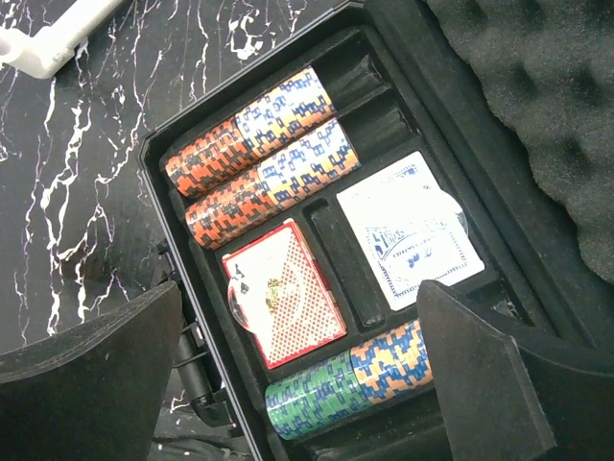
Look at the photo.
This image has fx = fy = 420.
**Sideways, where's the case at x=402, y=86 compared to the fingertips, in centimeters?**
6.9 centimeters to the right

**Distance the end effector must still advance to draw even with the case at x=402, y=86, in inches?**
Roughly 6.7 inches

